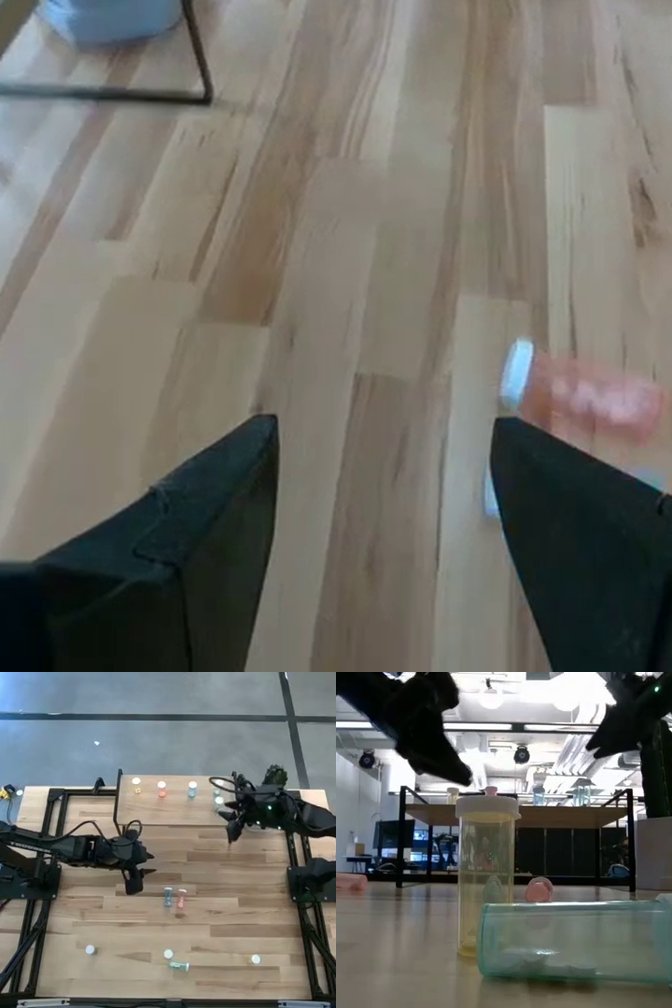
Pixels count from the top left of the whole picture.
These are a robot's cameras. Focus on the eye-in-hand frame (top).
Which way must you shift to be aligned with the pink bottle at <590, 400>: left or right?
right
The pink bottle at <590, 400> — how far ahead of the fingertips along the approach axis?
139 mm
